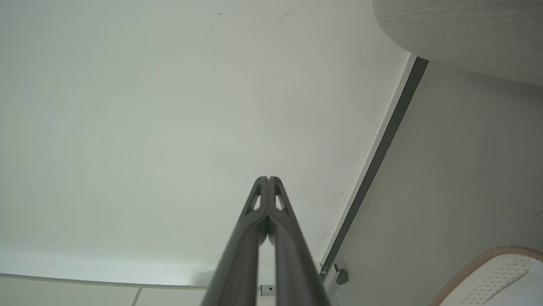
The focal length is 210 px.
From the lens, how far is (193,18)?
1.597 ft

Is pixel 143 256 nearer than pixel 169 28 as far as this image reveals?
No

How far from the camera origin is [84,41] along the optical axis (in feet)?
1.62

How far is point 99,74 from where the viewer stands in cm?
53.8

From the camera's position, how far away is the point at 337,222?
0.92 metres

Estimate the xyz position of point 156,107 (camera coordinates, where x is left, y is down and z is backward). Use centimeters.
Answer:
(33.3, -18.1, -59.9)

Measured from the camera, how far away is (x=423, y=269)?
55.4 cm

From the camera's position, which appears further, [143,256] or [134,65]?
[143,256]

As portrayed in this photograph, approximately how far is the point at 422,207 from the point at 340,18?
54.7 centimetres

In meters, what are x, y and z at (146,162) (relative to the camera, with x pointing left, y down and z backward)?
(0.423, -0.026, -0.697)

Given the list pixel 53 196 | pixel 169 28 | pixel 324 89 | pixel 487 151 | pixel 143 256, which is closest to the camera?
pixel 487 151

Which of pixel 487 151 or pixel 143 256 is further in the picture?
pixel 143 256

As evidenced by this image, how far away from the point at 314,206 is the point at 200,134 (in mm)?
518

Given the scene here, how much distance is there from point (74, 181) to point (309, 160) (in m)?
0.84

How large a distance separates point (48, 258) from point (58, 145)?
710 millimetres

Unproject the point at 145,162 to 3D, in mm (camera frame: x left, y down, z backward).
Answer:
(426, -26, -697)

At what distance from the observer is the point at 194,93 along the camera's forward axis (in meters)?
0.58

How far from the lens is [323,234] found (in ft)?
3.14

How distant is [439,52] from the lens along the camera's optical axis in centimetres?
25.7

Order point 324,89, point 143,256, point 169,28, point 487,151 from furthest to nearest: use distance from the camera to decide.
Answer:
1. point 143,256
2. point 324,89
3. point 169,28
4. point 487,151

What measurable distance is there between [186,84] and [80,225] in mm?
773

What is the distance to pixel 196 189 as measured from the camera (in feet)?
2.54

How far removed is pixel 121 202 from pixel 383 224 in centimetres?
97.3
